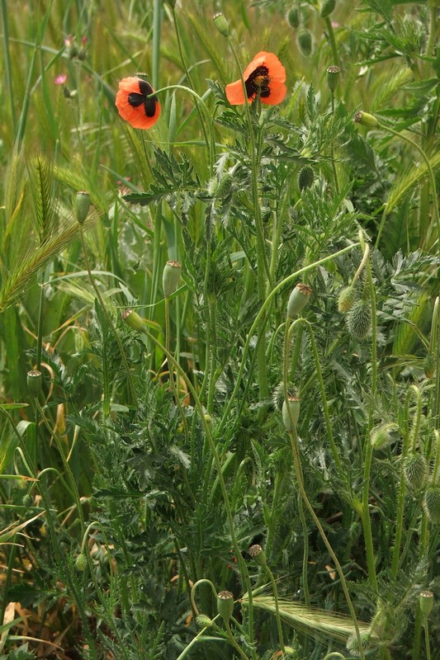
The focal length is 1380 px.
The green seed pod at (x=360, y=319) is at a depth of 31 in.
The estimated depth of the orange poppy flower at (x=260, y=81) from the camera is 33 in.
